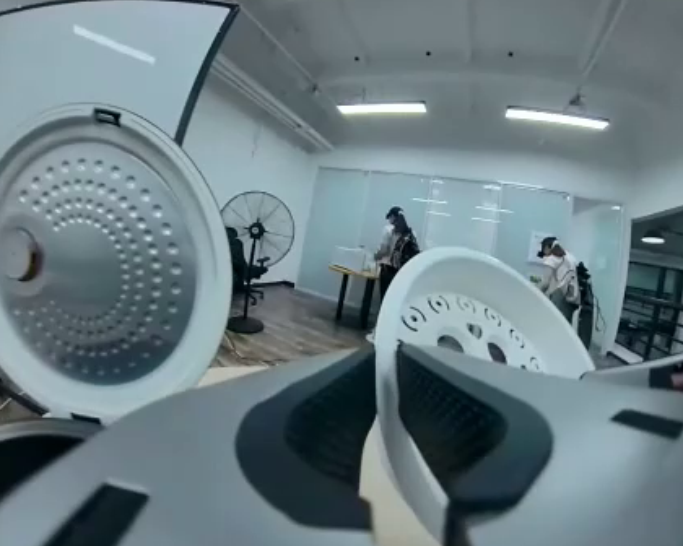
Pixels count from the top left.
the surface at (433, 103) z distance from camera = 3.18 m
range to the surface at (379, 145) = 3.88 m
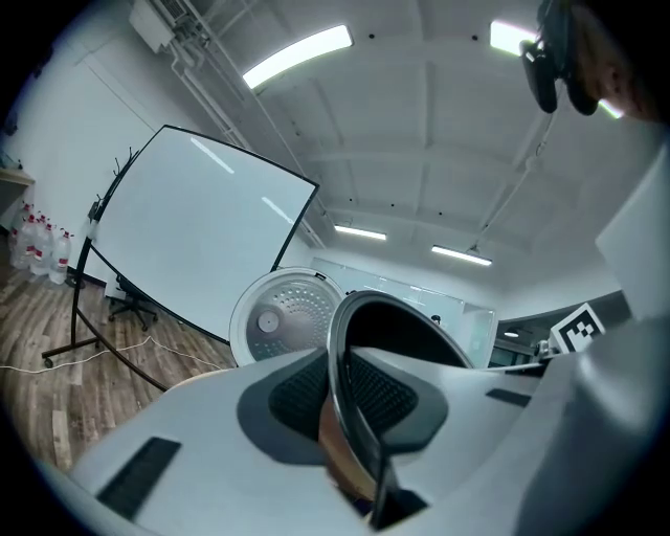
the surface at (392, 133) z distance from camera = 1.93 m
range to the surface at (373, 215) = 3.70 m
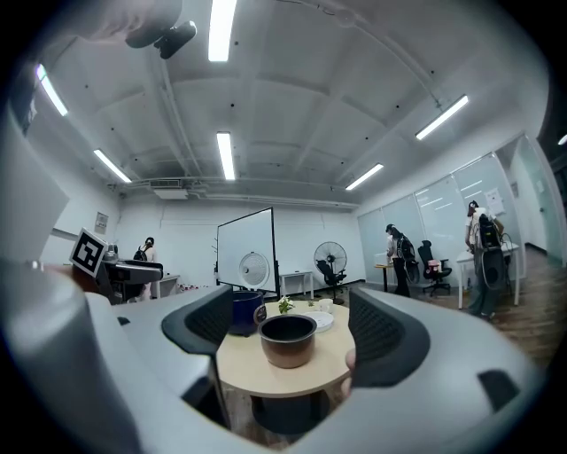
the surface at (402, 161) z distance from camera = 2.84 m
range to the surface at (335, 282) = 3.36 m
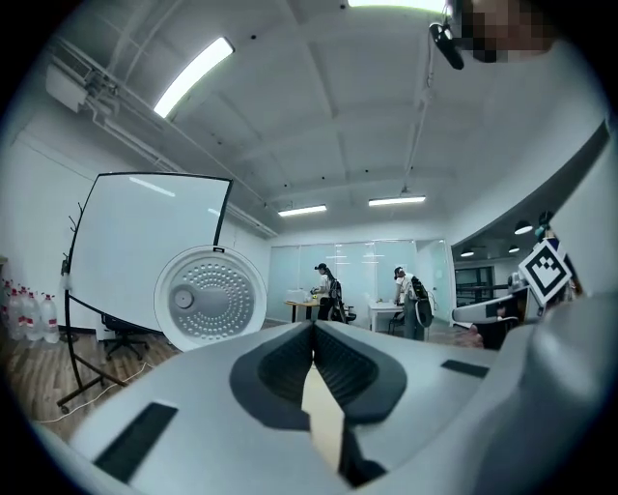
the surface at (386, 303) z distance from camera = 2.80 m
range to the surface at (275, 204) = 4.49 m
